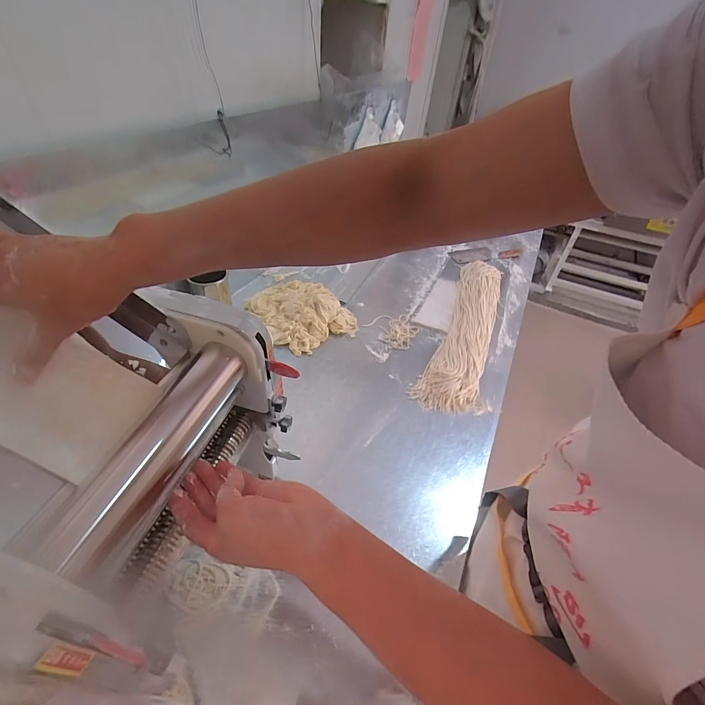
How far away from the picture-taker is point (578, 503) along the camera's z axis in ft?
1.033

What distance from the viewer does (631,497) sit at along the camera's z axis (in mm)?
227

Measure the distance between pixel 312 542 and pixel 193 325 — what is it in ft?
0.855

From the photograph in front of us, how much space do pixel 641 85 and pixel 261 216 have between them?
25.8cm

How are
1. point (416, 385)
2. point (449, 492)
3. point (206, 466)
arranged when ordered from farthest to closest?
1. point (416, 385)
2. point (449, 492)
3. point (206, 466)

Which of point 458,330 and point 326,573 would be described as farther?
point 458,330

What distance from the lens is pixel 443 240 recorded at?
12.23 inches

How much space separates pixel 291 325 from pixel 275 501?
0.685m

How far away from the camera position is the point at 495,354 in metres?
1.013

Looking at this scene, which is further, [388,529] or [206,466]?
[388,529]

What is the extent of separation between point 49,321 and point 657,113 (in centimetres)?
44.0

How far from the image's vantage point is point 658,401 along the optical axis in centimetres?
21.8

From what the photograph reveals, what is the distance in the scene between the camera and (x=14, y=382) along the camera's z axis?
31.5 cm

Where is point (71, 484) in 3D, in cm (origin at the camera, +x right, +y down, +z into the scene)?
(-24.2, 11.3, 30.8)

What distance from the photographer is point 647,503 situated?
213 mm

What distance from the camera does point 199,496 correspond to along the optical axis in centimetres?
38.3

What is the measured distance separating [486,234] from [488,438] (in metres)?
0.589

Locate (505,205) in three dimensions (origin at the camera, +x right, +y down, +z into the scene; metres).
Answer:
(0.113, -0.109, 0.264)

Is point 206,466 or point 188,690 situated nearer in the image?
point 206,466

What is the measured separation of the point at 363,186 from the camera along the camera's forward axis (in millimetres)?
290

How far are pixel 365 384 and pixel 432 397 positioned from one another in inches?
6.27

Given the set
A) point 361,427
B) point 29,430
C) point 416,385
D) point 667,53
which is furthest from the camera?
point 416,385

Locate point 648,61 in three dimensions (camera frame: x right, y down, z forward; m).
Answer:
(0.157, -0.154, 0.189)
